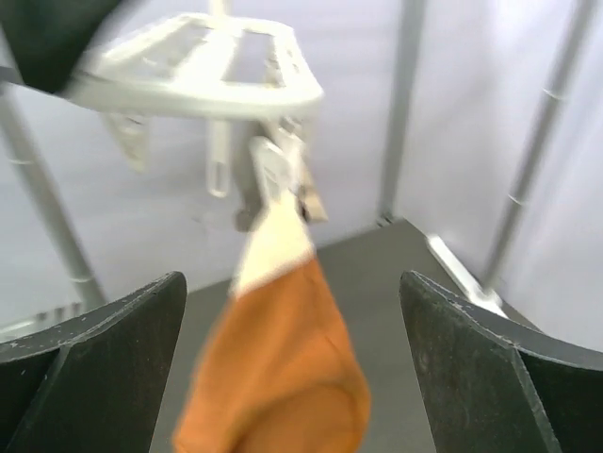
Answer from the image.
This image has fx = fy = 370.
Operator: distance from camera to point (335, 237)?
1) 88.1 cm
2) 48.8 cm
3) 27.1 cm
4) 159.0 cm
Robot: 1
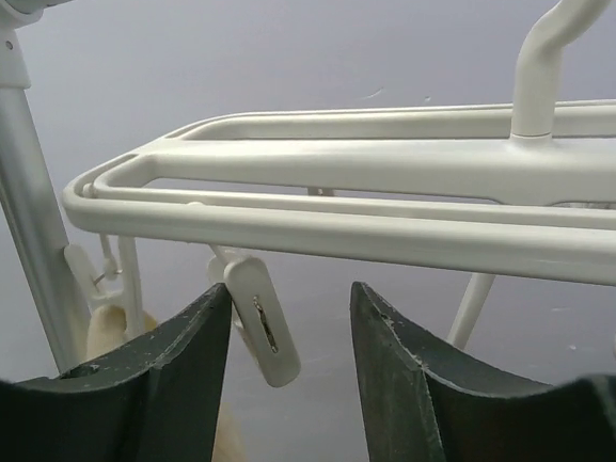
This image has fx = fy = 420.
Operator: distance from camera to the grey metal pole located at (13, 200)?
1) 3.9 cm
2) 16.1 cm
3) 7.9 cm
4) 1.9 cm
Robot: 2
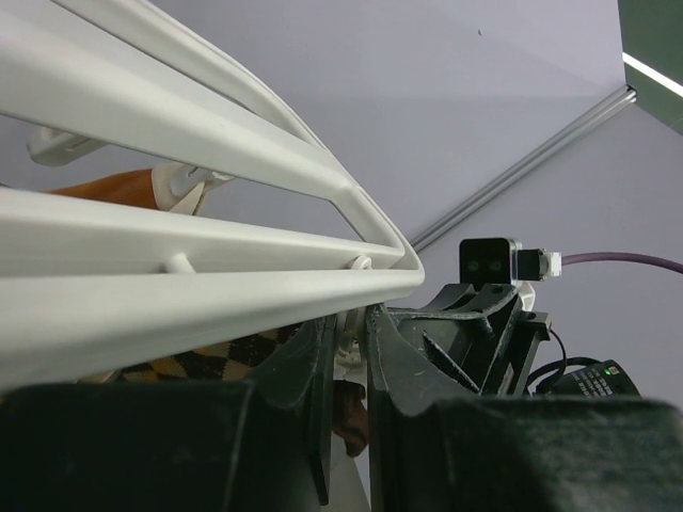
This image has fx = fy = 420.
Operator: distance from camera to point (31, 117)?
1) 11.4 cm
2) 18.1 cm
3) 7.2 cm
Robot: 3
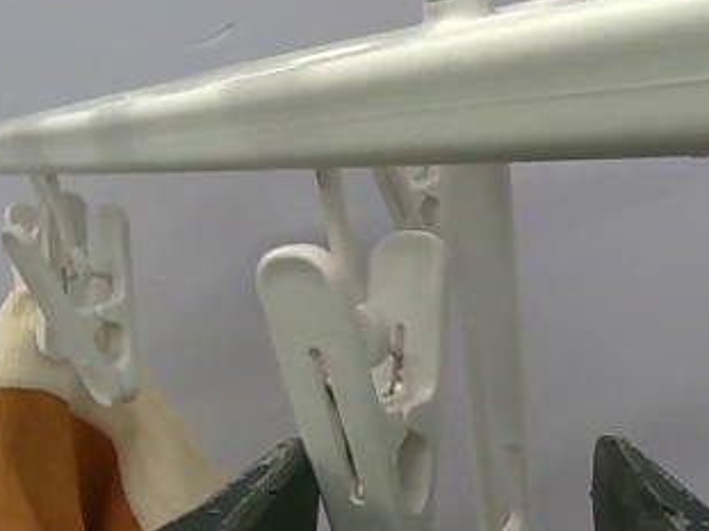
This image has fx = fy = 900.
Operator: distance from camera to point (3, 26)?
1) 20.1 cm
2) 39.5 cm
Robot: 2
